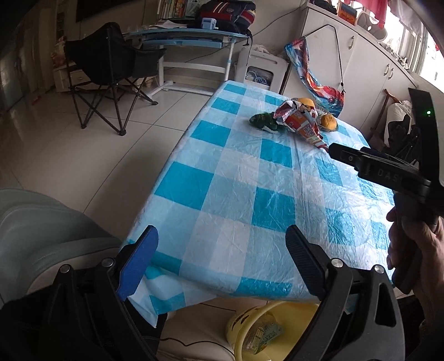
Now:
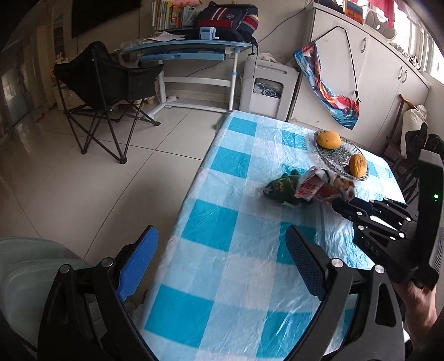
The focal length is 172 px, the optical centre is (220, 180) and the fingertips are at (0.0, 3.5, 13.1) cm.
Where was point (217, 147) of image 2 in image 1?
[216, 97]
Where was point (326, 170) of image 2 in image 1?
[294, 102]
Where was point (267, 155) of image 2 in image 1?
[253, 105]
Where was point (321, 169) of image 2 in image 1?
[290, 100]
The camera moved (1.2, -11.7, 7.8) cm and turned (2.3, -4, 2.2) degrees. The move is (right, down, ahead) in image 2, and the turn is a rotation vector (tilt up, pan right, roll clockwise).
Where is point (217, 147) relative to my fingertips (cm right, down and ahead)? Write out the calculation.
In image 1: (216, 97)
Lens distortion: too large to triangulate
Depth ≈ 28.5 cm
Right of the camera = (x − centre x) × depth / focal length = (217 − 220) × 28.5 / 172 = -0.5 cm
Down from the camera = (y − centre y) × depth / focal length = (147 − 180) × 28.5 / 172 = -5.5 cm
Offset = (right, down, depth) − fingertips = (-0.5, -5.5, 28.5) − (0.0, 3.5, 13.1) = (-0.5, -9.0, 15.4) cm
Between the fingers? no
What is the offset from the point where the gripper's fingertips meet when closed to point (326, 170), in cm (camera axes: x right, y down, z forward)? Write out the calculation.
In image 1: (294, 102)
Lens distortion: too large to triangulate
Depth ≈ 16.4 cm
Right of the camera ≈ 11.7 cm
Down from the camera ≈ -1.0 cm
Offset = (right, down, depth) − fingertips = (11.7, -1.0, 16.4) − (0.0, 3.5, 13.1) = (11.7, -4.5, 3.3) cm
Between the fingers? no
